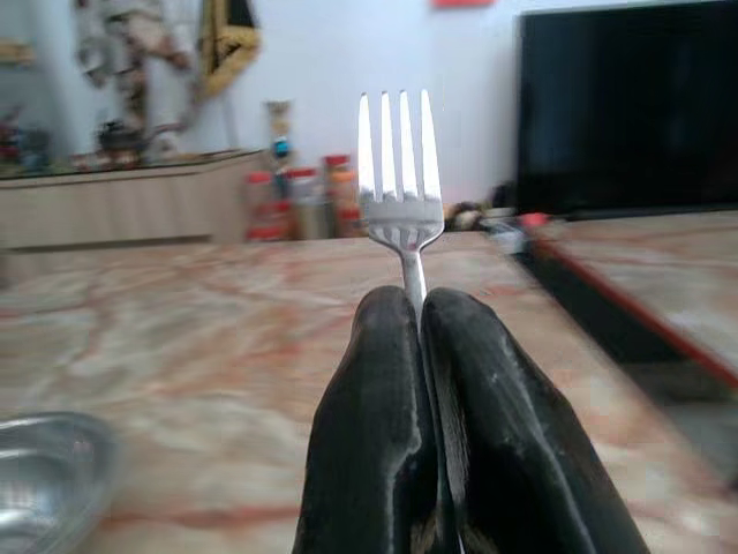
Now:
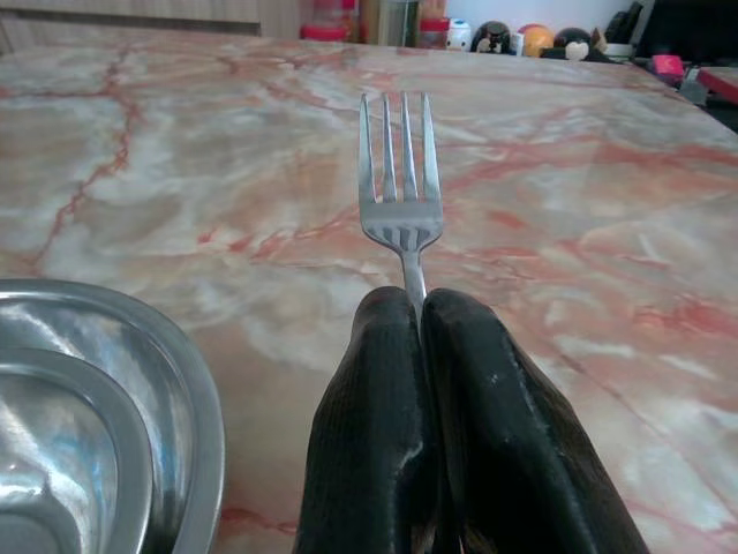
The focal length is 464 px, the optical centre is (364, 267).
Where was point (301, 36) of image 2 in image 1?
[247, 237]
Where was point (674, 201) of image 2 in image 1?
hidden
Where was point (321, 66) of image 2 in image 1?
[246, 263]
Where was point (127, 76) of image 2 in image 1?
[102, 289]
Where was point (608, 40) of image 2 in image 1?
[492, 206]
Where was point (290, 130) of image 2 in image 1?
[212, 314]
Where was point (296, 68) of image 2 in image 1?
[229, 267]
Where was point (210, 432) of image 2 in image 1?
[114, 458]
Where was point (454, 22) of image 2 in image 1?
hidden
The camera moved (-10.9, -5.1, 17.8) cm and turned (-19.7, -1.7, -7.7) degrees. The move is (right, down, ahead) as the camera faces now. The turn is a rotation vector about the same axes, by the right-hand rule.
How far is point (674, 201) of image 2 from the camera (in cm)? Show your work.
Same point in image 1: hidden, so can't triangulate
Depth by eye ≈ 34.3 cm
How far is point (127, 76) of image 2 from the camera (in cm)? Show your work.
Same point in image 1: (102, 289)
Lens distortion: small
Corrected for the turn = (102, 289) rotated by (19.7, 1.7, 7.7) degrees = (116, 90)
Parallax in y = 90 − 76 = 14 px
Pixels from centre = 90 − 267 = -177 px
Depth = (focal length × move down − pixels from centre × move ahead) / parallax = (464 × (-5.1) − (-177) × 17.8) / 14 = (-2366.4 − (-3150.6)) / 14 = 784.2 / 14 = 56.0 cm
